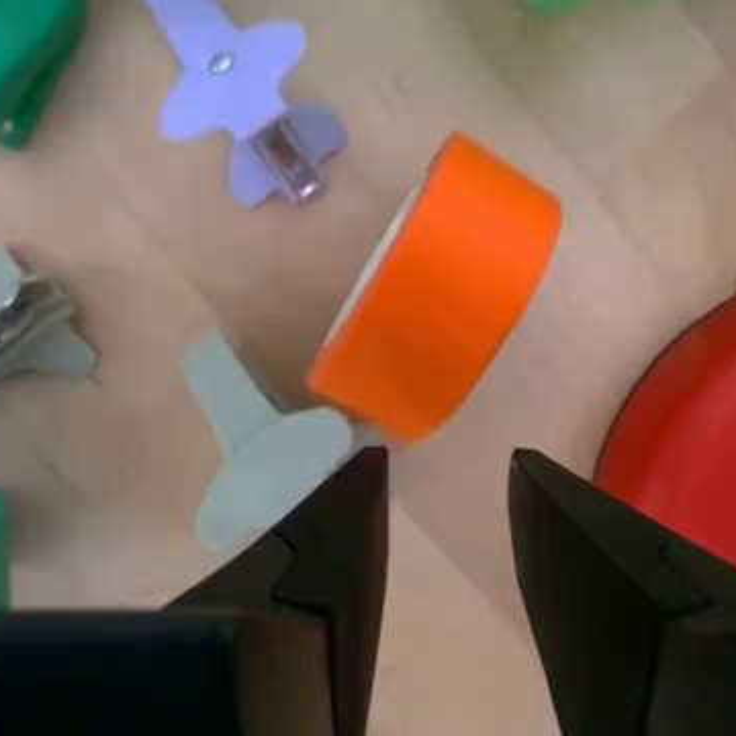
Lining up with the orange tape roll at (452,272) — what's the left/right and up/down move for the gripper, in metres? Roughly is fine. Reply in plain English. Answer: Shift 0.00 m left and 0.03 m up.
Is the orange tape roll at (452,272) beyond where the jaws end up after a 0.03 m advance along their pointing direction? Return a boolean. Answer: false
